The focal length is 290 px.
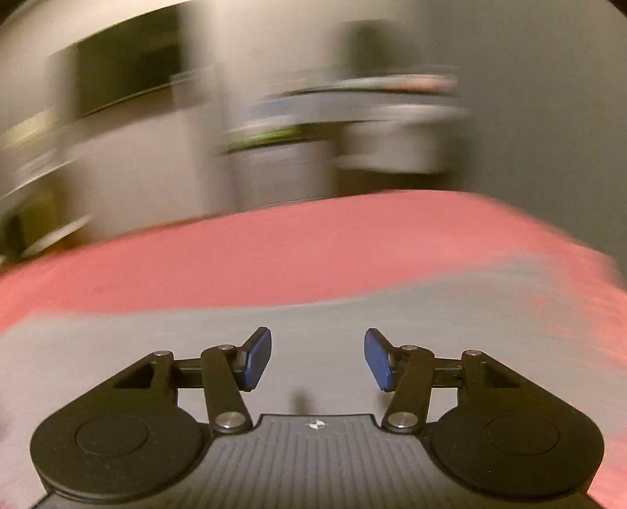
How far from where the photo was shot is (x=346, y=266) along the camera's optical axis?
346 millimetres

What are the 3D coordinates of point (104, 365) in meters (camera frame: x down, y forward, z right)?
(0.089, 0.202, -0.196)

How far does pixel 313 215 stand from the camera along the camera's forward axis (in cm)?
49.3

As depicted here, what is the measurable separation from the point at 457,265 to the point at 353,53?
1.644m

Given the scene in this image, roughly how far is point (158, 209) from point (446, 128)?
5.663ft

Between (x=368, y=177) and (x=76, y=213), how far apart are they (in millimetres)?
1935

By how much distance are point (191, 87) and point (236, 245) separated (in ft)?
5.081

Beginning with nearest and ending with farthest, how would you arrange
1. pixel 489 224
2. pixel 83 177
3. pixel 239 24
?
pixel 489 224 < pixel 239 24 < pixel 83 177

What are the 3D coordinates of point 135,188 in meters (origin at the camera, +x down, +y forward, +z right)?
(-0.512, 1.568, -1.188)

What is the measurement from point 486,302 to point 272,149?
124.0cm

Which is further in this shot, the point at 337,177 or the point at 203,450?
the point at 337,177

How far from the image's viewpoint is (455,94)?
1221 mm

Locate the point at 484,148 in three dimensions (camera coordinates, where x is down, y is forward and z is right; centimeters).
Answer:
(-56.0, 112.7, 77.3)

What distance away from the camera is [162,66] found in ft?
3.905

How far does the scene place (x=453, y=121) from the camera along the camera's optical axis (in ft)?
3.619

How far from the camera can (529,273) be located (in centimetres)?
26.9

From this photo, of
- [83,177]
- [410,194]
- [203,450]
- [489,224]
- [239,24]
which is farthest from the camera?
[83,177]

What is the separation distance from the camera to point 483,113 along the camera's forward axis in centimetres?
106.2

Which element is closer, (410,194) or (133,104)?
(410,194)

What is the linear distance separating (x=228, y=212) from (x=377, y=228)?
1.279m

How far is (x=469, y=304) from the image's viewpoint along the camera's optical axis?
0.237 m

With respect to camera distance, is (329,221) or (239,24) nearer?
(329,221)

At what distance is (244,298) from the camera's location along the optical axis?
301 mm
